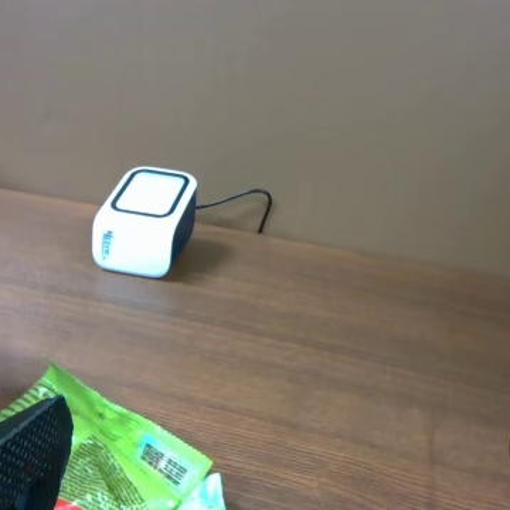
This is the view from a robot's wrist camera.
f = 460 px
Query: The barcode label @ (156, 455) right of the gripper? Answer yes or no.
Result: no
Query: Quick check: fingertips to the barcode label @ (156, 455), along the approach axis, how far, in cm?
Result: 12
